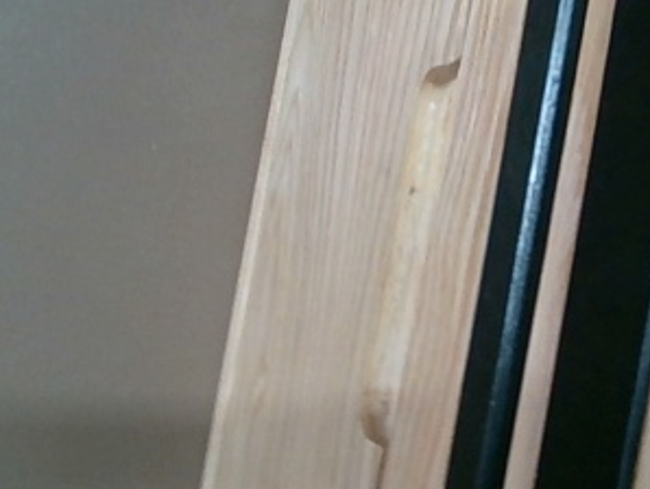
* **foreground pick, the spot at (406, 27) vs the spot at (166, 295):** spot at (406, 27)
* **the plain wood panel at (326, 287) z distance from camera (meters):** 0.32
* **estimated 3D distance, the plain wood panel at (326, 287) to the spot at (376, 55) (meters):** 0.09
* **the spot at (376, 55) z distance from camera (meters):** 0.31
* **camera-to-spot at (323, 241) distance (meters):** 0.33
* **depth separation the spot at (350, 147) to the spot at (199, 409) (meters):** 0.09
